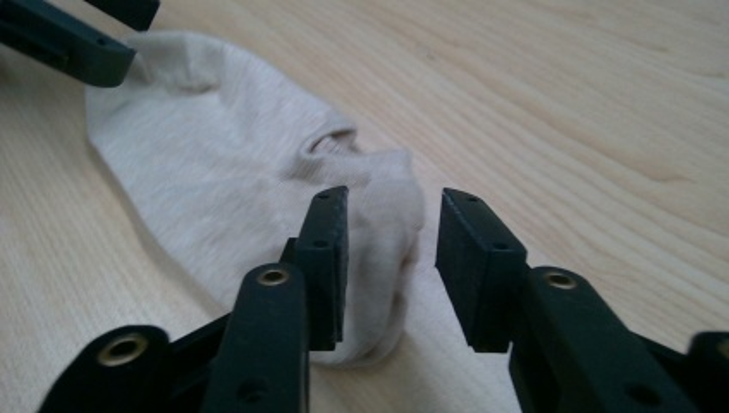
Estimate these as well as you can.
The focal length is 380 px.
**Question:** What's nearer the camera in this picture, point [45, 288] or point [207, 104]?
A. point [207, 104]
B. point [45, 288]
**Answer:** B.

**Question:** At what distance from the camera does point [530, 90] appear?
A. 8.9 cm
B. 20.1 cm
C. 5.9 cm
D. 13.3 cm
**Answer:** B.

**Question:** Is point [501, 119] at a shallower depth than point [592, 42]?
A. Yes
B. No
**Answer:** A.

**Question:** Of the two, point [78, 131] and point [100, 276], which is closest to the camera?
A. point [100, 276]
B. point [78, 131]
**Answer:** A.

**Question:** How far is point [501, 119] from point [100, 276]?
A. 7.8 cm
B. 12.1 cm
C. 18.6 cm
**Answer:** C.

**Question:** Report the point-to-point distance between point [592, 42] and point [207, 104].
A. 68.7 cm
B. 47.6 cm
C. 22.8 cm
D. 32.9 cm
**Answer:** C.

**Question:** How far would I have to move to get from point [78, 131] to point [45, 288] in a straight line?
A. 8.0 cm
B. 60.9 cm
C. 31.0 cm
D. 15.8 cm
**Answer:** A.

